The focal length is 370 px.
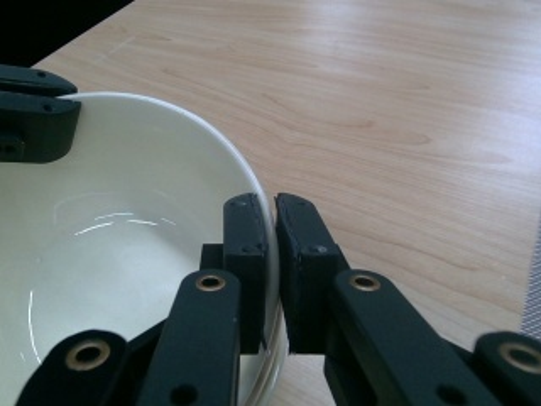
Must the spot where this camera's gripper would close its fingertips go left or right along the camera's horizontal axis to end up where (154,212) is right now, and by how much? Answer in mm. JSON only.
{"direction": "left", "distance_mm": 47}

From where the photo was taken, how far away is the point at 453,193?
24.4 centimetres

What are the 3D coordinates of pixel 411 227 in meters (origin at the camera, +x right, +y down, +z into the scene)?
(0.084, 0.015, 0.230)

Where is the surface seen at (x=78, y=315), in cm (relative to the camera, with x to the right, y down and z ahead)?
(-8.0, 4.7, 14.5)

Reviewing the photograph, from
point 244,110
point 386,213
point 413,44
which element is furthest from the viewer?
point 413,44

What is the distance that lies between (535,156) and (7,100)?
0.975 feet

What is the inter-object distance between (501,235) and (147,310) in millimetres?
199

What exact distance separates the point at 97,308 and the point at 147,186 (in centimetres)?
5.6

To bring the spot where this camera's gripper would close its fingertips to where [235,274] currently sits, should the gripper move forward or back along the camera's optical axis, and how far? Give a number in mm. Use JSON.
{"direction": "back", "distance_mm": 37}

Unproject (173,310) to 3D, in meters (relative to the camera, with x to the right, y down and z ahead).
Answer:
(-0.017, 0.019, 0.062)

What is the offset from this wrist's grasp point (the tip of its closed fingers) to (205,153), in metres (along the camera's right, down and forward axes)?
(-0.021, -0.026, 0.012)

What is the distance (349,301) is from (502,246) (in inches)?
7.58

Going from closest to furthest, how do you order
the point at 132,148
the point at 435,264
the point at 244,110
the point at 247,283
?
the point at 247,283
the point at 132,148
the point at 435,264
the point at 244,110

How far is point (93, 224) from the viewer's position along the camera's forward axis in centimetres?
15.3

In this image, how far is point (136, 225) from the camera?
15.3cm

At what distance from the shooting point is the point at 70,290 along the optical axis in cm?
14.8

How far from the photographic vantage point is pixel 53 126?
10.0 centimetres

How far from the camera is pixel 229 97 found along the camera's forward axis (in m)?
0.328

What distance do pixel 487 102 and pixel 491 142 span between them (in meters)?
0.047

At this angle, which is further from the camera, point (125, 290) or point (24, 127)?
point (125, 290)

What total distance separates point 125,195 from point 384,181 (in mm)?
172

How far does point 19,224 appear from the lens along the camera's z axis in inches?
5.50

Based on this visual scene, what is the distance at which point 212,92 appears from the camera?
335mm

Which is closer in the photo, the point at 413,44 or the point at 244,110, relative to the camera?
the point at 244,110

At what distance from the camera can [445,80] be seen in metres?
0.320

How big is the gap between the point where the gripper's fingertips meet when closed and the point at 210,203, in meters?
0.033

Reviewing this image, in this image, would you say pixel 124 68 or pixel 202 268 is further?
pixel 124 68
